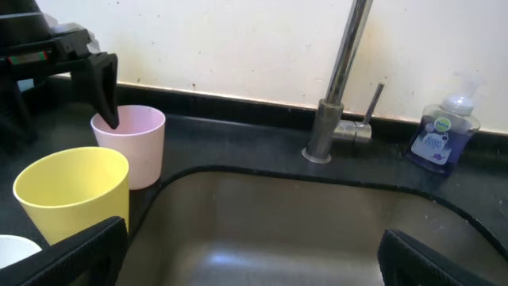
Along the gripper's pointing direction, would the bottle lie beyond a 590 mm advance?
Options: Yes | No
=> No
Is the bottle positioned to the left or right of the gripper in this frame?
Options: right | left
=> right
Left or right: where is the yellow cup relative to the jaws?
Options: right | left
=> left
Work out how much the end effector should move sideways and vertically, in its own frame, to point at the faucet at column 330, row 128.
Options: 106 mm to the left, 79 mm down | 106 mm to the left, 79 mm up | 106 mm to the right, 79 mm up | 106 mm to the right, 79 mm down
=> 106 mm to the right, 79 mm down
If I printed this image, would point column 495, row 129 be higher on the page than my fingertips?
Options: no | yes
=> yes
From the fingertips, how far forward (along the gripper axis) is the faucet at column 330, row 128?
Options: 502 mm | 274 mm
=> 274 mm
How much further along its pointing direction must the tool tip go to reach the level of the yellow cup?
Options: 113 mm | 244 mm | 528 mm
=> 113 mm
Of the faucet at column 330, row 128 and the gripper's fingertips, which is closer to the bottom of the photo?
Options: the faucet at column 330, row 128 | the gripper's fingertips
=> the gripper's fingertips
